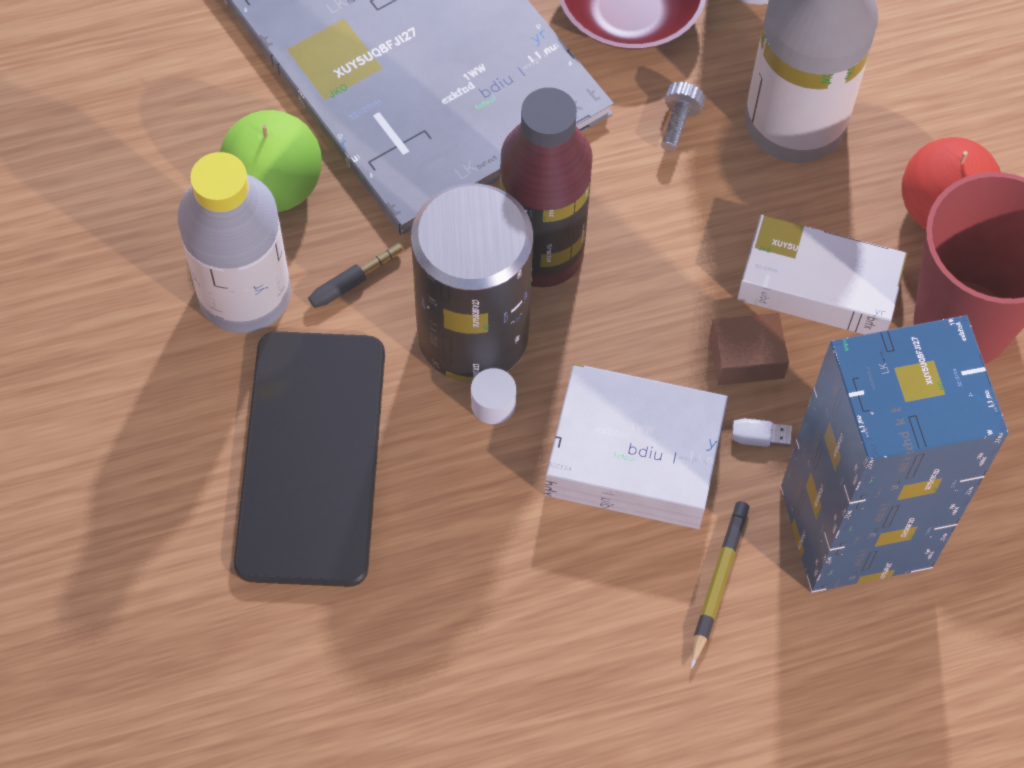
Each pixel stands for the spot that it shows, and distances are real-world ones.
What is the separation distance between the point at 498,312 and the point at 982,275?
30.5cm

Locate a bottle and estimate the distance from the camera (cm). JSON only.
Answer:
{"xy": [550, 182], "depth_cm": 111.2}

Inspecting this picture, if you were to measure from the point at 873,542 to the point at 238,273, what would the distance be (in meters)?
0.380

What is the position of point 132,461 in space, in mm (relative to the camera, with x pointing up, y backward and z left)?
(-45, -1160, 218)

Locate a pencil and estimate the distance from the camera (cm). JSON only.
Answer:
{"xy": [719, 578], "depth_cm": 112.5}

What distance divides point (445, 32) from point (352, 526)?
13.30 inches

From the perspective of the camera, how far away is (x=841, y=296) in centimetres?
118.4

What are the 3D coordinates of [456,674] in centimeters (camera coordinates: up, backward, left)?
(-15.9, -110.7, 3.0)

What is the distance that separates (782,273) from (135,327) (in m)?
0.384

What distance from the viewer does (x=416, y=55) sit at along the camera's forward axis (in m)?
1.270

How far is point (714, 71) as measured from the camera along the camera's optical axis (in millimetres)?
1283

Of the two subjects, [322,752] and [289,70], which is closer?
[322,752]

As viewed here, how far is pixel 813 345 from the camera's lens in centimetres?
119.9

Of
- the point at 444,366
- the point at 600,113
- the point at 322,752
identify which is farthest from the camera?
the point at 600,113

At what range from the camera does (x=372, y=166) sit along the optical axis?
1.234 meters

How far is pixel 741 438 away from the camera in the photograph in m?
1.163

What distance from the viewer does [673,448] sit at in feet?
3.723

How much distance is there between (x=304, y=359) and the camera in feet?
3.875

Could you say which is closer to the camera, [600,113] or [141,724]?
[141,724]
